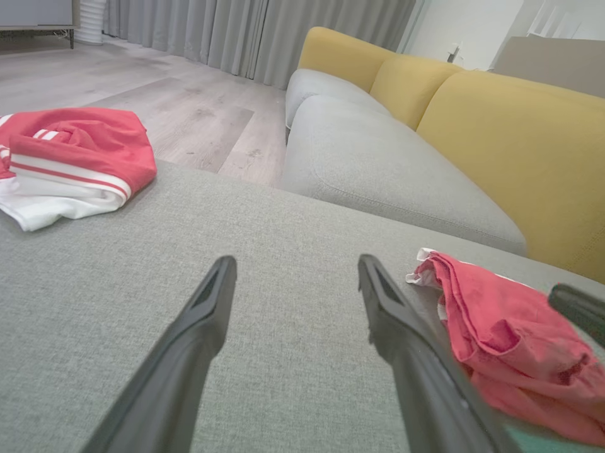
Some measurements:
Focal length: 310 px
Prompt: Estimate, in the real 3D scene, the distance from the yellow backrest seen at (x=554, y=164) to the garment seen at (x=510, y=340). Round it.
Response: 79 cm

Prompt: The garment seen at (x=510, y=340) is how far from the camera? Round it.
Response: 20 cm

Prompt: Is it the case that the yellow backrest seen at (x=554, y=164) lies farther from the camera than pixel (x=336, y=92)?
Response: no

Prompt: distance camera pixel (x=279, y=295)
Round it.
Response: 25 cm

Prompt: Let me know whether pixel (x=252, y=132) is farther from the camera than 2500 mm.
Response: no

